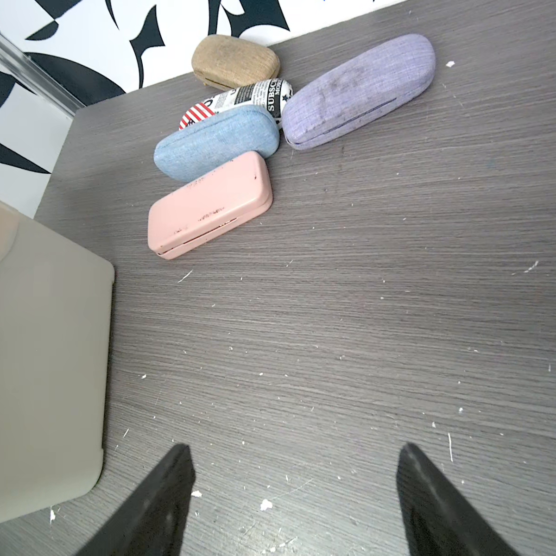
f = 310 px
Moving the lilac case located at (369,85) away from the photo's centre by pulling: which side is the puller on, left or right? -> right
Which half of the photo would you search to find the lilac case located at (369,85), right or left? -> right
